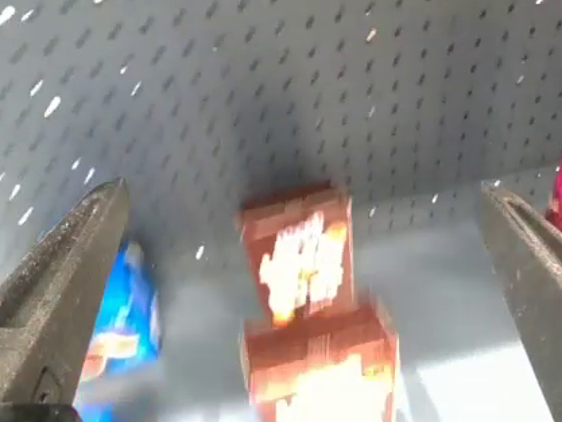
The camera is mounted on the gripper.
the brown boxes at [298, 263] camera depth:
44.5 cm
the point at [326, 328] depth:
29.2 cm
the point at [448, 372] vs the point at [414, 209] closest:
the point at [448, 372]
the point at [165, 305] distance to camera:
49.0 cm
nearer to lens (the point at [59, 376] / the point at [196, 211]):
the point at [59, 376]
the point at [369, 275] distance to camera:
48.4 cm
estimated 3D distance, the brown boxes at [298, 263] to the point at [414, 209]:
16.2 cm
